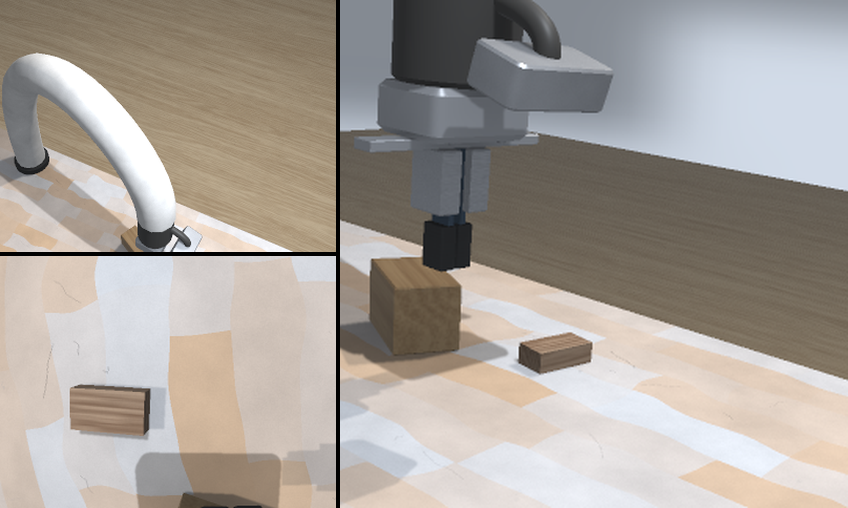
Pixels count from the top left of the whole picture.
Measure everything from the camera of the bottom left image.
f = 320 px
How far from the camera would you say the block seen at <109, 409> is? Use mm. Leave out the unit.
158

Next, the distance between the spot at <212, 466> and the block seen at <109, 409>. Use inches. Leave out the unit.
2.4

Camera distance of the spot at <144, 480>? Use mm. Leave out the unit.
174

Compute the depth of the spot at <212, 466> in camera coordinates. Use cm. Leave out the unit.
16.6

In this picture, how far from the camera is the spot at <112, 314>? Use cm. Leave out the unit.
16.6

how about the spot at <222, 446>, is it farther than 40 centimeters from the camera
No

